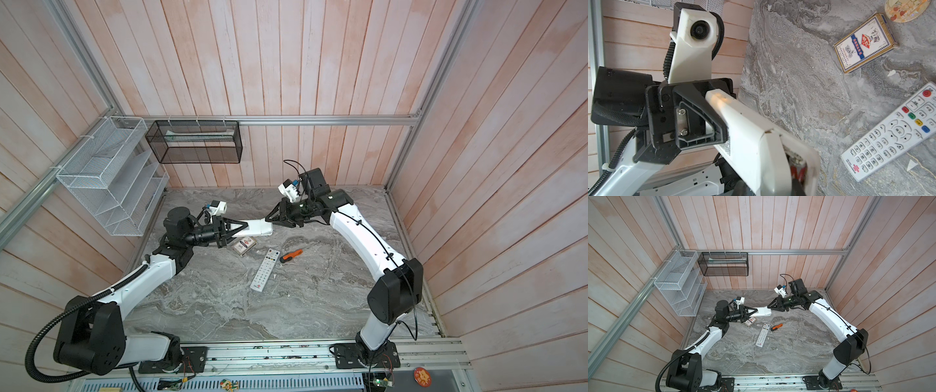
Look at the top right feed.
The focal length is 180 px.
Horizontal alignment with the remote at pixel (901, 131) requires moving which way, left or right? right
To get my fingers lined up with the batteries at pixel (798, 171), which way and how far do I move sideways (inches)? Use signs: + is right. +0.7
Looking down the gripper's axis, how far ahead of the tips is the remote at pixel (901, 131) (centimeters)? 14.1
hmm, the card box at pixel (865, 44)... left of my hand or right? right
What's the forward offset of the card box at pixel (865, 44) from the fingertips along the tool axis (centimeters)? 23.8
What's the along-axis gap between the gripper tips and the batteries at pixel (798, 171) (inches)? 0.2
